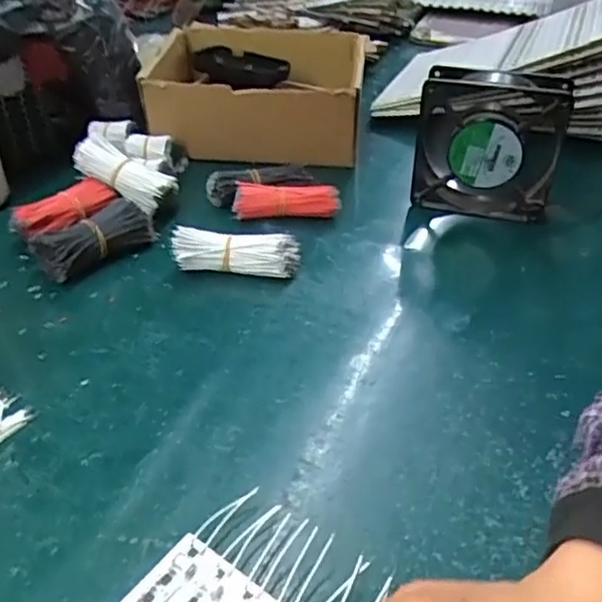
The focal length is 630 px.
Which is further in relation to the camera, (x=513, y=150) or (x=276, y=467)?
(x=513, y=150)

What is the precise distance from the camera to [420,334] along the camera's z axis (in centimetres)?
44.1

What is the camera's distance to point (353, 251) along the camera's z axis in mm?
539

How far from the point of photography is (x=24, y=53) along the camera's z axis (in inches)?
24.64

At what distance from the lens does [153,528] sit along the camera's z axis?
1.066 feet

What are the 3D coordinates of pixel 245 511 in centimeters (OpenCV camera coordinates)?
(-2.9, 11.2, 33.1)

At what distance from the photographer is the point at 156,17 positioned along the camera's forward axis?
3.876ft

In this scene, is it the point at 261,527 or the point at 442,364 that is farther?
the point at 442,364

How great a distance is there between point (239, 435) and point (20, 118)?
0.451 metres

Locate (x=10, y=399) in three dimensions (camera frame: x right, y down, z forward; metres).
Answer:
(-0.184, 0.062, 0.396)

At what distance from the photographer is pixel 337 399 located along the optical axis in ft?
1.298

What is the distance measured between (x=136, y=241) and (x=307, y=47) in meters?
0.382

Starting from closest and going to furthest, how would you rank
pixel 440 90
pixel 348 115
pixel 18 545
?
1. pixel 18 545
2. pixel 440 90
3. pixel 348 115

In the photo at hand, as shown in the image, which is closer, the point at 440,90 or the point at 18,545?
the point at 18,545

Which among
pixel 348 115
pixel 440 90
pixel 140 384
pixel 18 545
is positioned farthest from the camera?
pixel 348 115

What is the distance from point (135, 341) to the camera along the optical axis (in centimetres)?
44.8

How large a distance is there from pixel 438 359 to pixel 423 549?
0.473 feet

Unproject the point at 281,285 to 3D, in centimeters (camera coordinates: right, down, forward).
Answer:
(-1.6, -1.2, 50.1)

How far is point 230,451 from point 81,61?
46.6cm

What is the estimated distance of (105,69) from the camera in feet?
2.156

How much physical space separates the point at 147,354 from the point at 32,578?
0.167 metres

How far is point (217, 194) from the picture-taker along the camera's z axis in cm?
59.2

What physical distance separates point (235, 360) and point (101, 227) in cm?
19.2
